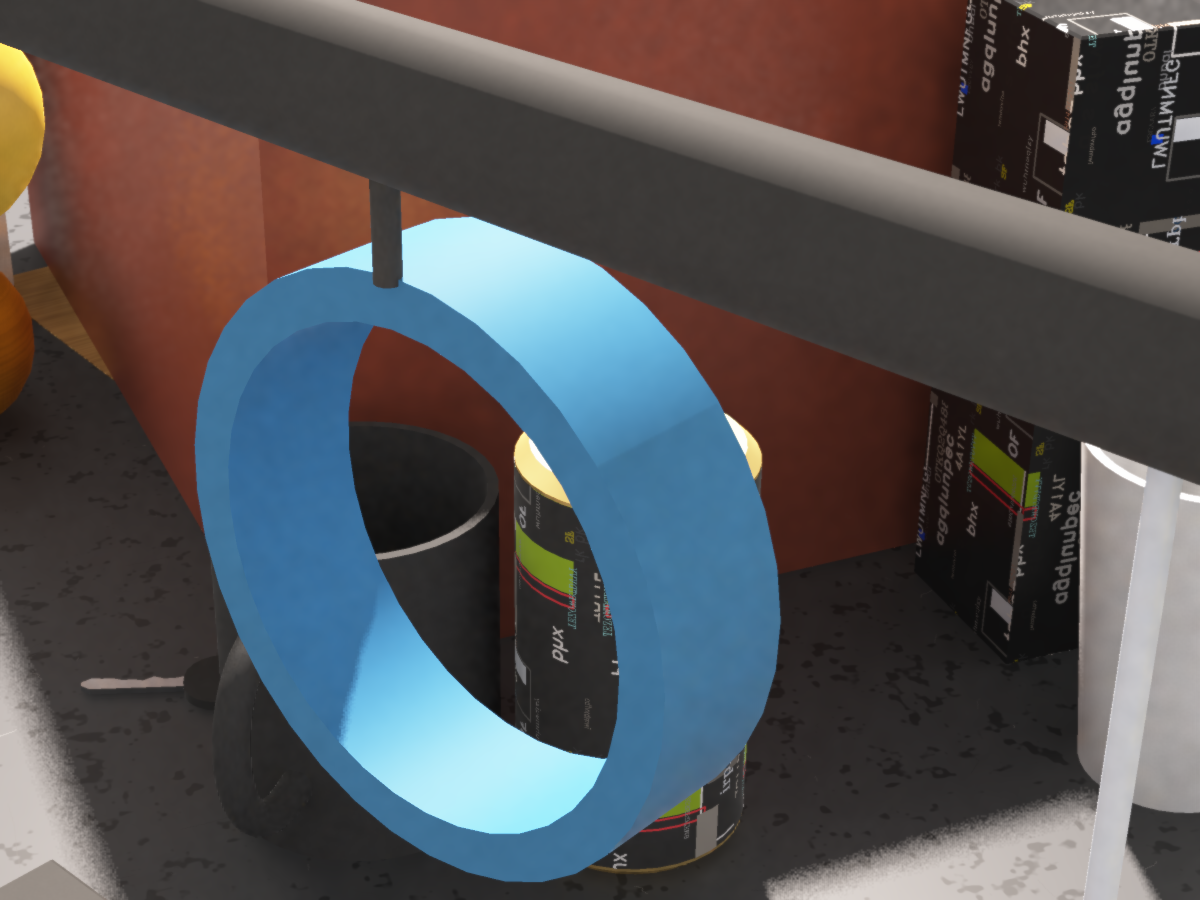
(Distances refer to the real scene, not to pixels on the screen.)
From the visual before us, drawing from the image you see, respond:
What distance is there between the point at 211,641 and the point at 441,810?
409mm

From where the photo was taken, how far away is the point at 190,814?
2.066ft

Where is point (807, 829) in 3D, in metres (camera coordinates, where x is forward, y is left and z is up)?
(0.627, -0.060, -0.110)

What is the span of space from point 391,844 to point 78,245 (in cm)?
38.3

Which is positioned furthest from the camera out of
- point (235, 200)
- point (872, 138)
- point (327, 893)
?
point (872, 138)

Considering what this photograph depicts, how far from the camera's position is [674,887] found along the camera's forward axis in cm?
60.4

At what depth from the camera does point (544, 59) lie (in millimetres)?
248

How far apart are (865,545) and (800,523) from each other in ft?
0.10

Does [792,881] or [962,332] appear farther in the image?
[792,881]

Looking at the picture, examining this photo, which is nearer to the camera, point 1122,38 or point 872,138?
point 1122,38

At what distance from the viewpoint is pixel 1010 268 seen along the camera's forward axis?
0.20m

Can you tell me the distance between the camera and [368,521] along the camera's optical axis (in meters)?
0.65

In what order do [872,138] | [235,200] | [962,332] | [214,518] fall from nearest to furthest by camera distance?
[962,332]
[214,518]
[235,200]
[872,138]

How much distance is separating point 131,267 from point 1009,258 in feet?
2.10

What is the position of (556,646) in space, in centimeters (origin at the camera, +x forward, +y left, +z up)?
(57.7, 1.2, -5.2)

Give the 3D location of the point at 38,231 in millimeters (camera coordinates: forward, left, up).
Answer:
(990, 256, 100)

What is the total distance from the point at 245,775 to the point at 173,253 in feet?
0.77

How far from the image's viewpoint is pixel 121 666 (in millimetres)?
697

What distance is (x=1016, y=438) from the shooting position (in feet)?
2.21

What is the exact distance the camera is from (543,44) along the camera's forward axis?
2.056 feet

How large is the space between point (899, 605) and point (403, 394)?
0.19 m

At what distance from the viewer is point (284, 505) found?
0.33m
